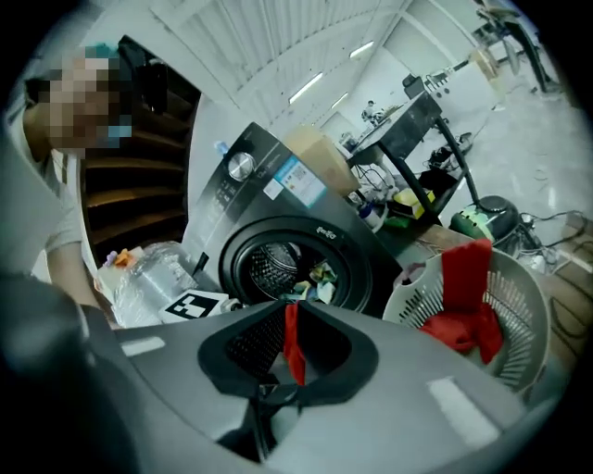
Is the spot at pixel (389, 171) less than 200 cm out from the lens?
Yes
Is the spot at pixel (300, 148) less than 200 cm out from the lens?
Yes
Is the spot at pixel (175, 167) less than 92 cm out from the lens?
No
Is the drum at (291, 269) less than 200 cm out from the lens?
Yes
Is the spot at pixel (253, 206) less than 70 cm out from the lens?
Yes
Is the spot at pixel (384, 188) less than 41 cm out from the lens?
No
